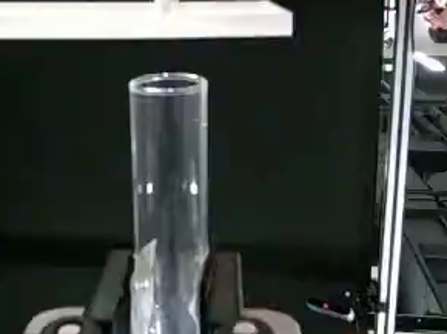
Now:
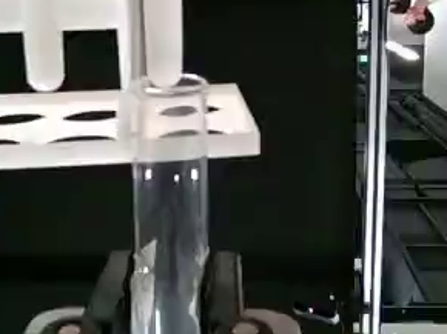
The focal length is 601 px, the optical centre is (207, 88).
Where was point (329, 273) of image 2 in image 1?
[345, 269]
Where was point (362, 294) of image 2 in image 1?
[378, 297]
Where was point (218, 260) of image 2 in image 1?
on the gripper
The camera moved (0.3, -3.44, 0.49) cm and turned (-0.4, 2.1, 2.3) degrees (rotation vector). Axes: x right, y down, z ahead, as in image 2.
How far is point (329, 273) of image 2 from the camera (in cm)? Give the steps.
Same point in image 1: (345, 269)
Lens distortion: small
Corrected for the turn = (345, 269) rotated by (0.4, -2.1, -2.3) degrees = (329, 258)
Disparity in y = 258 - 273 = -15 px
Pixels from centre = 258 - 88 = 170 px
Depth = (focal length · move down - pixels from centre · move ahead) / disparity = (601 · (-3.44) - 170 · 0.49) / (-15) = (-2067.44 - 83.3) / (-15) = -2150.74 / (-15) = 143.4 cm
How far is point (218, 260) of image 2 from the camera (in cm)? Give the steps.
Same point in image 1: it moves with the camera, so can't triangulate
Depth by eye ≈ 14.3 cm
